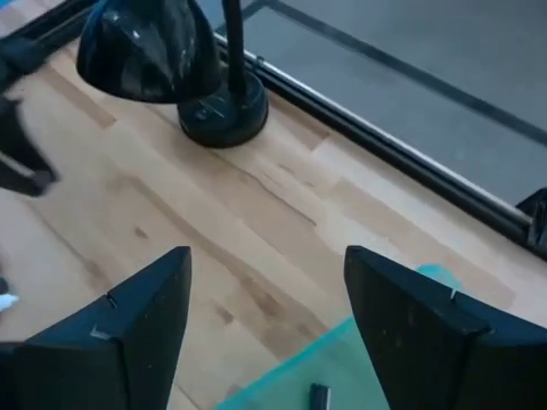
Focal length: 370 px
**Question:** What's the depth of the spot at [416, 298] in this frame in centimeters? Reply in plain English.
**Answer:** About 7.8cm from the camera.

**Question:** Can you tell if the spot at [462, 215] is closer to the camera than the spot at [190, 375]? (yes/no)
**Answer:** No

**Question:** distance camera the spot at [7, 256]
Report lengths in centimeters. Reply in plain English.
**Answer:** The spot at [7, 256] sits about 41.9cm away.

**Question:** Let me know the depth of the spot at [529, 234]. Report lengths in centimeters. Reply in plain English.
**Answer:** I'd say 42.5cm.

